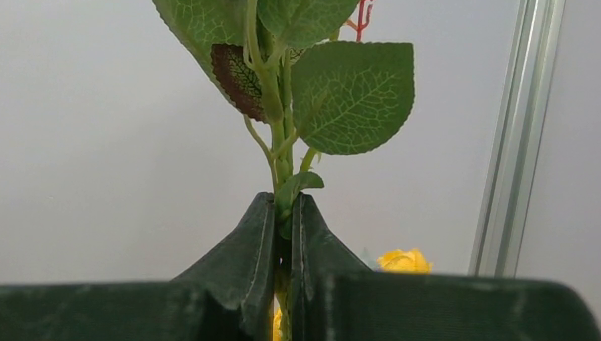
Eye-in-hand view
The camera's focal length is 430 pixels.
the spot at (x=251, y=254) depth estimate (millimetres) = 91
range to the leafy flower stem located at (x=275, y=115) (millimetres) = 120
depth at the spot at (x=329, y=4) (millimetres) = 115
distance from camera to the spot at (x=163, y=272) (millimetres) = 410
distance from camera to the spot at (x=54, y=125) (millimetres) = 402
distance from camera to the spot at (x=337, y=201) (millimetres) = 427
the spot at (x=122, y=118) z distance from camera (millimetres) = 409
